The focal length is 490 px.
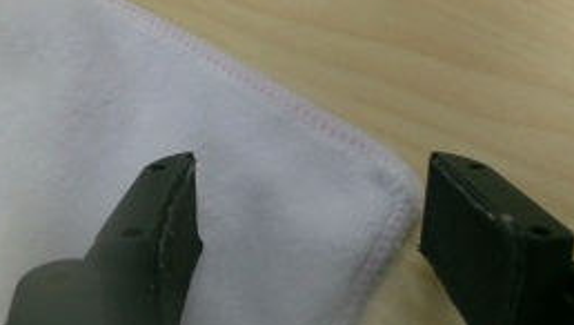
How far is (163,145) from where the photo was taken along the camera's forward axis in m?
0.123

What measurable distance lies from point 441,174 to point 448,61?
0.201 feet

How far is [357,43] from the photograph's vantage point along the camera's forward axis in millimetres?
142

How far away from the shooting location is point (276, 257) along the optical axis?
96mm

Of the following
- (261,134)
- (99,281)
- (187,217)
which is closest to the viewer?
(99,281)

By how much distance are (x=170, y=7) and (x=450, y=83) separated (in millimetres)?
87

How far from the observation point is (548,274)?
0.226 ft

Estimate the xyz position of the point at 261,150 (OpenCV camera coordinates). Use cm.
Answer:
(-0.6, -0.3, 11.0)

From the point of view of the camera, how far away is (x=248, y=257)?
0.097 metres

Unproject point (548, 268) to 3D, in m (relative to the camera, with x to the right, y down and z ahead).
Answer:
(0.036, 0.015, 0.069)

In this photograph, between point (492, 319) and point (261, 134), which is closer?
point (492, 319)

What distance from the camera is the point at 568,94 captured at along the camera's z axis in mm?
133

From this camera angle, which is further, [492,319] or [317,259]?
[317,259]

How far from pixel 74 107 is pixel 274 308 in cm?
8.1

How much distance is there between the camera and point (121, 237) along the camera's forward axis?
0.069m

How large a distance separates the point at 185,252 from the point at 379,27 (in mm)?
92

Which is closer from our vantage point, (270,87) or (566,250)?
(566,250)

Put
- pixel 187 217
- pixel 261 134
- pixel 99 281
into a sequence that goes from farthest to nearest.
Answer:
1. pixel 261 134
2. pixel 187 217
3. pixel 99 281

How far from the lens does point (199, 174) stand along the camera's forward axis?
4.25 inches

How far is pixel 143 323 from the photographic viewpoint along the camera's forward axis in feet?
0.231

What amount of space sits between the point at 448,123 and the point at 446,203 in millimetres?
48

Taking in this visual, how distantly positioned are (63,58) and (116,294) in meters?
0.098

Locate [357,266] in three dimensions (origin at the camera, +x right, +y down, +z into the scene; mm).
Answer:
(16, 24, 113)
